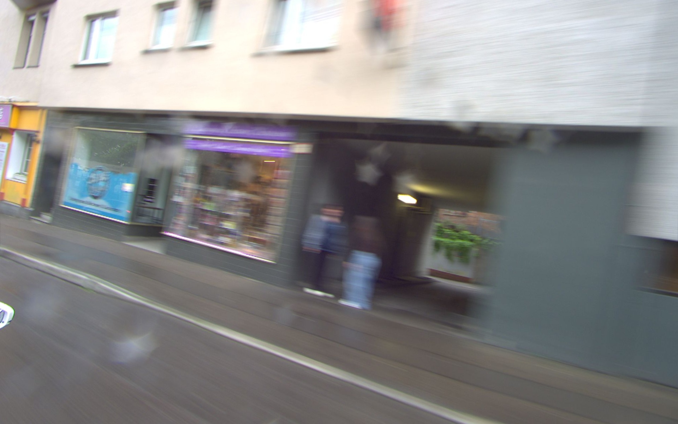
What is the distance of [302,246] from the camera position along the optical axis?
703 centimetres

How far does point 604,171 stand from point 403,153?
12.6 feet

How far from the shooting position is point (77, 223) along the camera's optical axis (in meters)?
10.0

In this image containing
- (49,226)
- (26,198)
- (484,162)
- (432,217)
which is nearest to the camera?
(484,162)

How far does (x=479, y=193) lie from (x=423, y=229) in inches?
218

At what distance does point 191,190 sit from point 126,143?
18.5 ft

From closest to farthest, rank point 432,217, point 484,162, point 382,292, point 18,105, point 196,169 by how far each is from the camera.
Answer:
point 484,162
point 196,169
point 382,292
point 18,105
point 432,217

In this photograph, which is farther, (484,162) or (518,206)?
(484,162)

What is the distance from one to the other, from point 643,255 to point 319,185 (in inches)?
211

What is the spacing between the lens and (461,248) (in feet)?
70.4

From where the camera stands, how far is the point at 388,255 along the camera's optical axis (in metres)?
12.1

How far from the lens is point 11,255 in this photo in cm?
652

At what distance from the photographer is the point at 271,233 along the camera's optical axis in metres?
7.06

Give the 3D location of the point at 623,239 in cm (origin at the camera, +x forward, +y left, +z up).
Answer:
(455, -369, -23)

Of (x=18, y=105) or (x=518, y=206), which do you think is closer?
(x=518, y=206)

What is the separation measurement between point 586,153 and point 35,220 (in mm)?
14666

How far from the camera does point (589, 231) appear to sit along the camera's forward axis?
4719 mm

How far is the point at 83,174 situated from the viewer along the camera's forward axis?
427 inches

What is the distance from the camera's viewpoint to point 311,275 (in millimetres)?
6849

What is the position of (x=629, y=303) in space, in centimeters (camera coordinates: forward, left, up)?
(438, -364, -99)

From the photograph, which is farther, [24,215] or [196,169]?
[24,215]

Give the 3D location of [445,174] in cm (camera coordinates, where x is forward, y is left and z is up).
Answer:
(902, -270, 117)

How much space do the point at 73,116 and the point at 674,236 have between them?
14.2 metres
